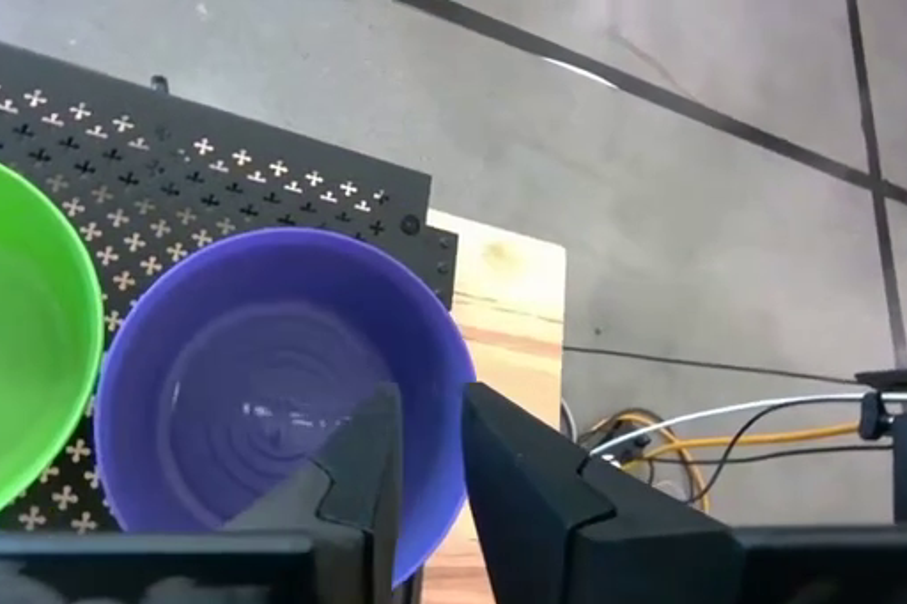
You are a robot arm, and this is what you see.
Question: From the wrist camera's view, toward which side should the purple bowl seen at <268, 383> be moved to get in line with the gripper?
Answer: right

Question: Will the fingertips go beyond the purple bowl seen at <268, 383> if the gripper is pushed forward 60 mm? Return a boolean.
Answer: False

